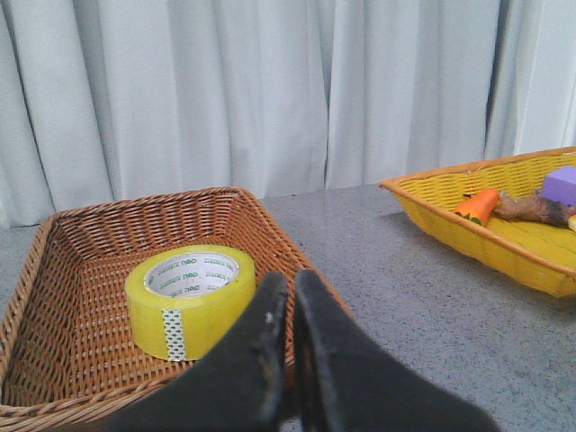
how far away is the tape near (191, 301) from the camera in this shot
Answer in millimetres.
The camera is 347mm from the tape near (191, 301).
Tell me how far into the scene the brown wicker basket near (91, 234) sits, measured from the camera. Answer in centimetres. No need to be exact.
It's roughly 53cm from the lens.
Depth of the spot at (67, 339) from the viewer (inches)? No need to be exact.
The spot at (67, 339) sits about 15in away.
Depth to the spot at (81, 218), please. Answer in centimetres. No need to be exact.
I'd estimate 52cm.
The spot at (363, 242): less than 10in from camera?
no
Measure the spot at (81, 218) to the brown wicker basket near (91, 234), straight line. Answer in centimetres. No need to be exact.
The distance is about 2cm.
